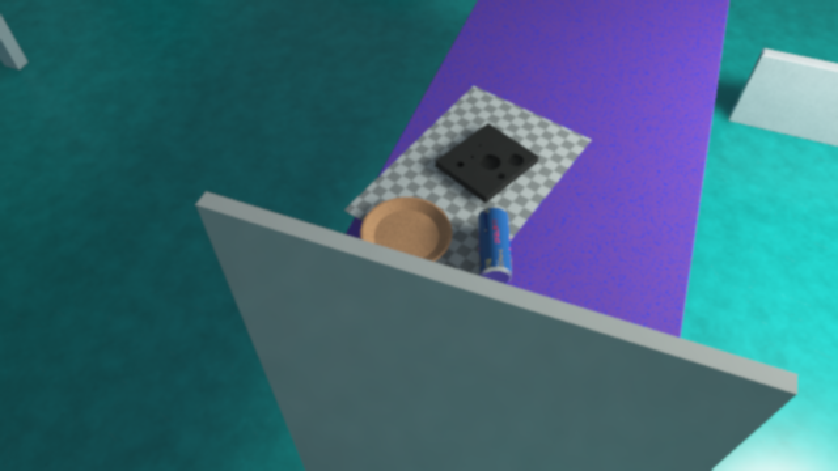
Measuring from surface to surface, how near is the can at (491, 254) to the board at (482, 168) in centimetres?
4.9
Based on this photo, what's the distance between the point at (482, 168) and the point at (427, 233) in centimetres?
18.1
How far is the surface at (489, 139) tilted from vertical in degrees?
90
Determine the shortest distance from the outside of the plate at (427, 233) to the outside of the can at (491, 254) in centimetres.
4.5
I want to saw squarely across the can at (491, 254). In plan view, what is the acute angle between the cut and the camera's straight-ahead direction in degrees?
88
